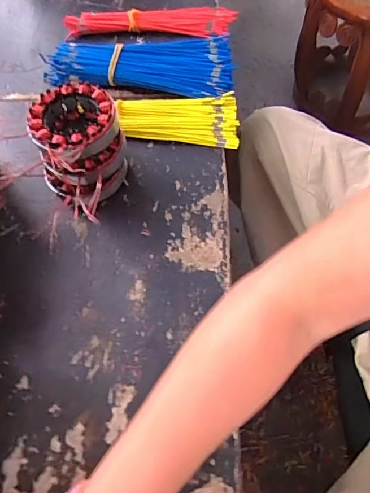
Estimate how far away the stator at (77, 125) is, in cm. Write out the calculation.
Edge pixels: (27, 122), (117, 122)
True size ≈ 9.5 cm
Apparent size = 117 - 27 = 90 px
Focal length ≈ 420 px
Depth = focal length * true size / apparent size = 420 * 9.5 / 90 = 44.3 cm
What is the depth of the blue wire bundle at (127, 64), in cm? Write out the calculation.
Edge pixels: (45, 71), (232, 66)
True size ≈ 25.5 cm
Apparent size = sqrt((232 - 45)^2 + (71 - 66)^2) = 187 px
Depth = focal length * true size / apparent size = 420 * 25.5 / 187 = 57.3 cm
